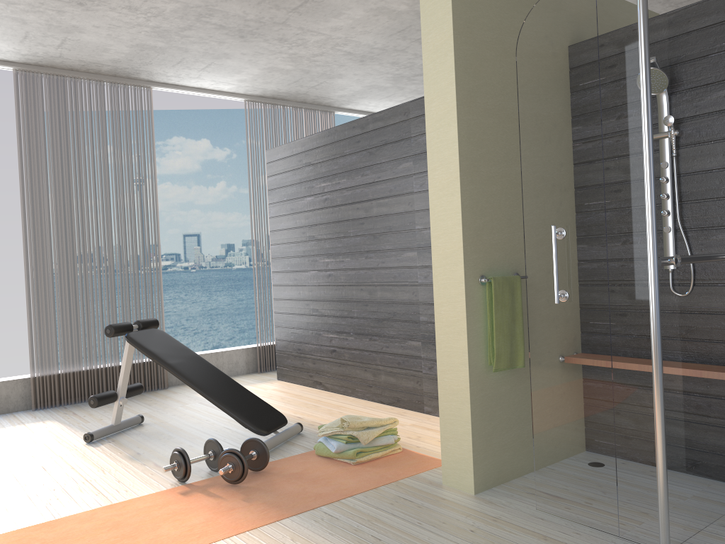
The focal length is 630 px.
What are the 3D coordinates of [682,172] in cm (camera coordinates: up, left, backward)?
(36, -115, -226)

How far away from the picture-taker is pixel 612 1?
221cm

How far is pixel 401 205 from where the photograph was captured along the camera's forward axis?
14.4 feet

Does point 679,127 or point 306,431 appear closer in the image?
point 679,127

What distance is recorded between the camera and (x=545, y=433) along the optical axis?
2516mm

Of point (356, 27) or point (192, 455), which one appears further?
point (356, 27)

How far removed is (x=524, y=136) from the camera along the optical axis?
2.53 m

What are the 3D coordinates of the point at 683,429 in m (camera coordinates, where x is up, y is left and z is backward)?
(-0.56, -1.14, -2.23)

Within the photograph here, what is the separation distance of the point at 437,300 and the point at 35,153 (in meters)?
3.83

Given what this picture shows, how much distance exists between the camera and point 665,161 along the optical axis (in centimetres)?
219

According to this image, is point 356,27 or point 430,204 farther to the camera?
point 356,27

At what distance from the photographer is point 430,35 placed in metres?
2.87

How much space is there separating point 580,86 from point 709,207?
682mm

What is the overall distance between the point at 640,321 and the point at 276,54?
3843 mm

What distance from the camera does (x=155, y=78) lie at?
554 cm

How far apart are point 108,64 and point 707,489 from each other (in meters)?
5.00

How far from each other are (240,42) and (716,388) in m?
3.94

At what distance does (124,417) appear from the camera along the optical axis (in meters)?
4.64

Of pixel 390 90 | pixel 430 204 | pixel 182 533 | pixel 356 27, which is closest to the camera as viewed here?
pixel 182 533

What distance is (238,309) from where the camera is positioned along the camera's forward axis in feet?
113

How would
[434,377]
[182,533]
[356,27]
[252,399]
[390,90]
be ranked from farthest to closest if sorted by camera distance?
1. [390,90]
2. [356,27]
3. [434,377]
4. [252,399]
5. [182,533]

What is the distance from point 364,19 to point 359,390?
8.99 feet

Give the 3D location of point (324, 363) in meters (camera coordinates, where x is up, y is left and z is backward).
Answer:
(-0.77, 0.32, -5.24)
